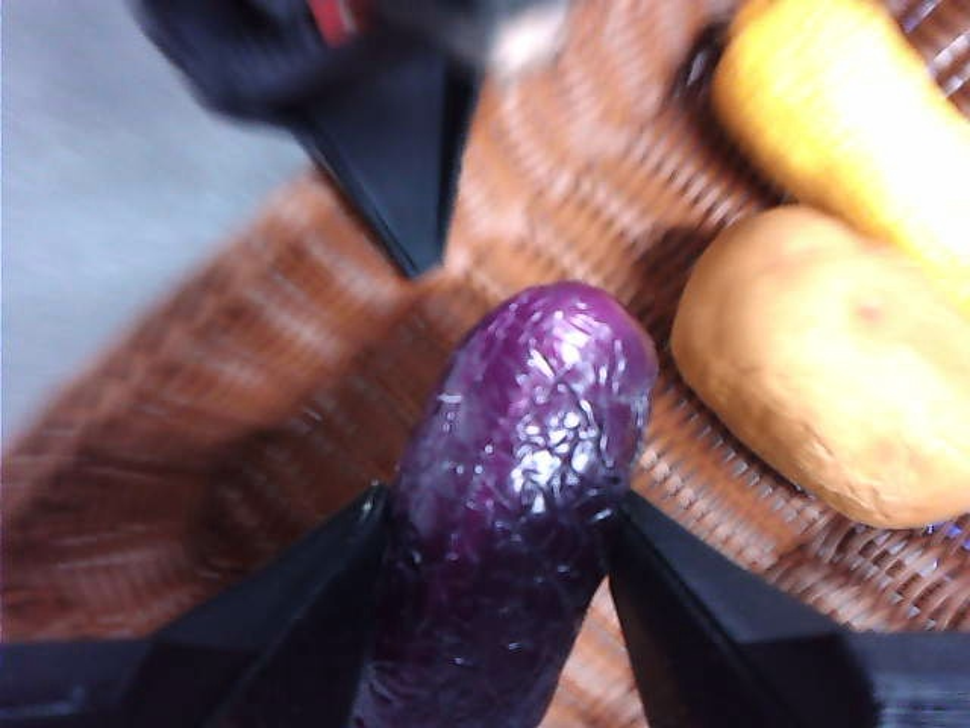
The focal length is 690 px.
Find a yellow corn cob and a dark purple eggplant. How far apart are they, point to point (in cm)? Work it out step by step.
Yellow corn cob: pixel (826, 108), depth ≈ 18.5 cm
Dark purple eggplant: pixel (522, 487), depth ≈ 10.2 cm
Gap in the image plane ≈ 12.1 cm
Depth gap = 18.5 − 10.2 = 8.3 cm
Total distance = √(gap in the image plane² + depth gap²) = √(12.1² + 8.3²) = 14.7 cm
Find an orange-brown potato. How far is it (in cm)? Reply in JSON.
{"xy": [826, 373], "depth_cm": 15.7}
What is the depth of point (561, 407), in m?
0.102
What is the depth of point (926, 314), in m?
0.161
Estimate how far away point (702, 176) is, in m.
0.213
